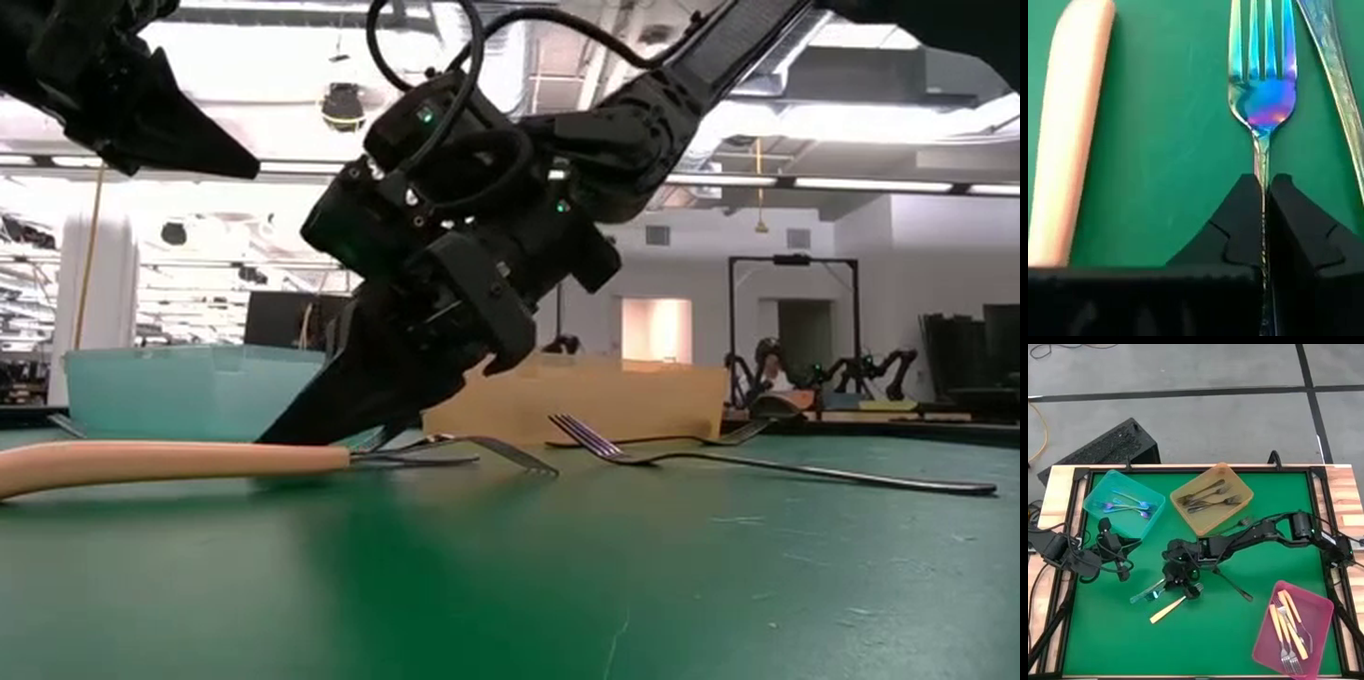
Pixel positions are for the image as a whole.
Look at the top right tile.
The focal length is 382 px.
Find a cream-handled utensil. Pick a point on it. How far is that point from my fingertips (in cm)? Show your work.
Where the fingertips would meet: at (1262, 192), depth ≈ 10.9 cm
Cream-handled utensil: at (1068, 116), depth ≈ 12.5 cm
Forward = object depth - fingertip depth = 12.5 - 10.9 = 1.6 cm
Right of the fingertips ≈ -6.2 cm
Down from the fingertips ≈ -2.2 cm
Distance = √(forward² + right² + down²) = √(1.6² + (-6.2)² + (-2.2)²) = 6.8 cm
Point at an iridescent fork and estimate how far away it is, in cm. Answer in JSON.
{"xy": [1259, 68], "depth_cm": 14.0}
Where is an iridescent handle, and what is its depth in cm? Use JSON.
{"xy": [1338, 91], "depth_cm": 13.0}
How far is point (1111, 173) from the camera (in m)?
0.129
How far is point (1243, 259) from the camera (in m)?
0.061
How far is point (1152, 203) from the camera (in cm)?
12.2
